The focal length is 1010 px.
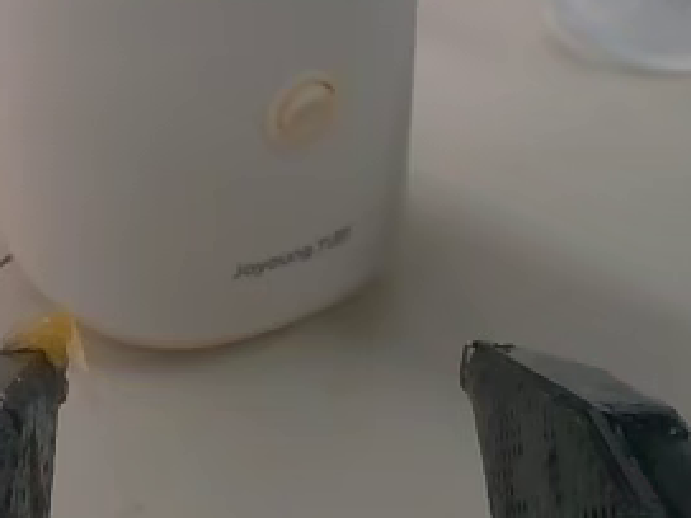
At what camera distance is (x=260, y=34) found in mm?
246

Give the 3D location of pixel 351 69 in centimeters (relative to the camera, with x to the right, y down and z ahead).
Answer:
(0.1, -4.9, 26.5)

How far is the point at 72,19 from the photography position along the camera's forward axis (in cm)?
24.4

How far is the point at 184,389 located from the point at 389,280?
0.268 feet

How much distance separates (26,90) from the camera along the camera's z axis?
0.259 m

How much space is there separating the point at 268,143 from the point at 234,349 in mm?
74

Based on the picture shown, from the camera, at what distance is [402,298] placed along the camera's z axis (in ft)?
1.083

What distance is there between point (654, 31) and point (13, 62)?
0.298m

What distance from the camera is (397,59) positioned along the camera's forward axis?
0.279 m

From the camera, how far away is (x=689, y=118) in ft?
1.424

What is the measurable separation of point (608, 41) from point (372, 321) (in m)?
0.208

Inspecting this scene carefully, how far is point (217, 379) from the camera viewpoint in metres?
0.296

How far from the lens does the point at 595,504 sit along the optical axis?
0.077 metres

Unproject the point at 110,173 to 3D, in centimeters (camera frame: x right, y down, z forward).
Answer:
(-6.3, -2.3, 26.2)

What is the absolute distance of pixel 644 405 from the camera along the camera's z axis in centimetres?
8.2

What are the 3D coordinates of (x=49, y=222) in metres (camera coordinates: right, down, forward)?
(-0.085, -0.011, 0.279)
